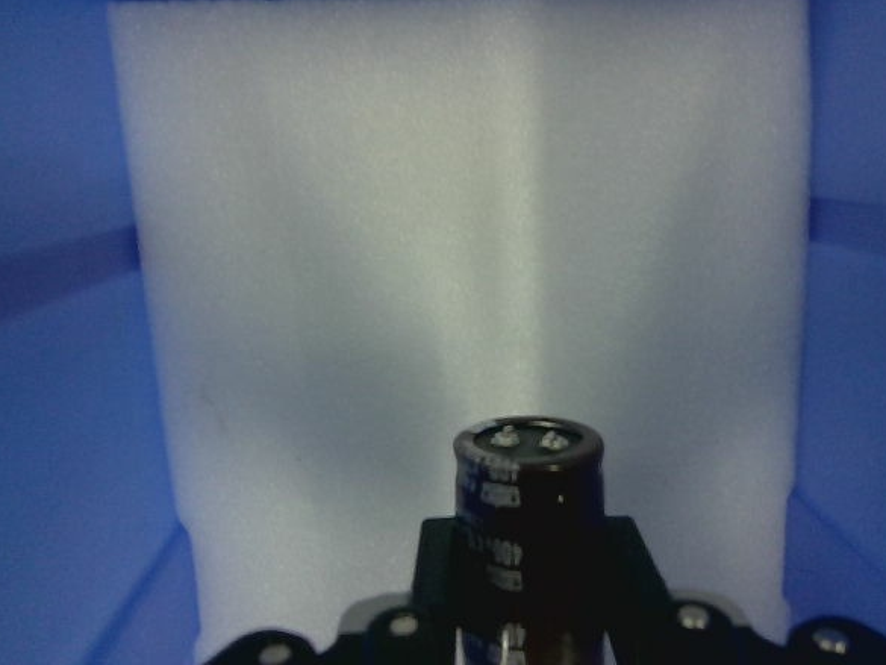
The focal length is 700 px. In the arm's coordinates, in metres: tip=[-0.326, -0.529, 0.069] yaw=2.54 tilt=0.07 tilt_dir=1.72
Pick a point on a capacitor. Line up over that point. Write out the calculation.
Capacitor: pixel (529, 471)
Spot straight below the gripper: (527, 560)
Error right in the image ≈ -0.003 m
Error up in the image ≈ 0.032 m
Image right, in the arm's axes = (cos(yaw), sin(yaw)) = (cos(2.54), sin(2.54)) = (-0.824, 0.566)
Image up, in the arm's axes = (-sin(yaw), cos(yaw)) = (-0.566, -0.824)
Move = error right * image right + error up * image up = -0.003 * (-0.824, 0.566) + 0.032 * (-0.566, -0.824) = (-0.016, -0.028) m
Target = tip + move = (-0.326, -0.529) + (-0.016, -0.028) = (-0.342, -0.557) m
Length of the move = sqrt((-0.016)^2 + (-0.028)^2) = 0.032 m
Lined up to begin with (within 0.02 m)? 0.032 >= 0.02, so no
